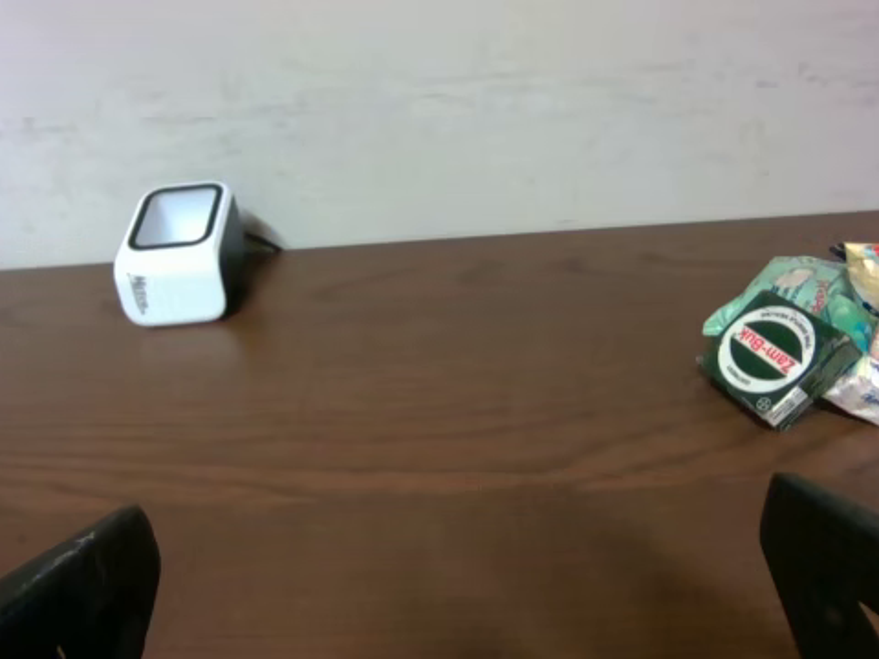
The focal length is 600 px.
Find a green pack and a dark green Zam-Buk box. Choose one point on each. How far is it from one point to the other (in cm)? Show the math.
Green pack: at (806, 280), depth ≈ 39.8 cm
Dark green Zam-Buk box: at (779, 357), depth ≈ 33.6 cm
Gap in the image plane ≈ 7.3 cm
Depth gap = 39.8 − 33.6 = 6.2 cm
Total distance = √(gap in the image plane² + depth gap²) = √(7.3² + 6.2²) = 9.6 cm
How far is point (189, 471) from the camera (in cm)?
35.0
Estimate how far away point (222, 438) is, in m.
0.374
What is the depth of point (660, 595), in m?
0.260
